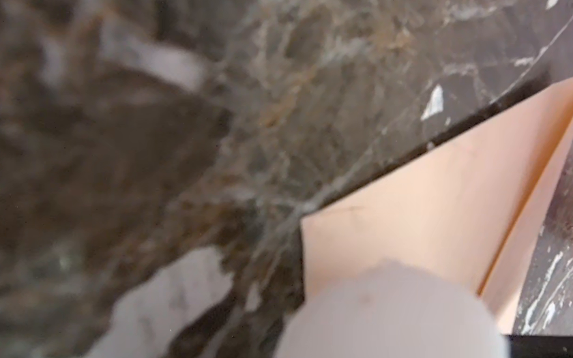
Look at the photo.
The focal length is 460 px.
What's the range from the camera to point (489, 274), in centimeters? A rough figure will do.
Depth: 13 centimeters.
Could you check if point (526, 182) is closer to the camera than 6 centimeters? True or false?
False
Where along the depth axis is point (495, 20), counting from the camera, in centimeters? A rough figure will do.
I'd say 9 centimeters.
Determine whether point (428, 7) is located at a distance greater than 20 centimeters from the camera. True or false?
False
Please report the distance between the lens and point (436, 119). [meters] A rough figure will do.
About 0.09 meters from the camera.
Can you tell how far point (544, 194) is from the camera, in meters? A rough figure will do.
0.14 meters.
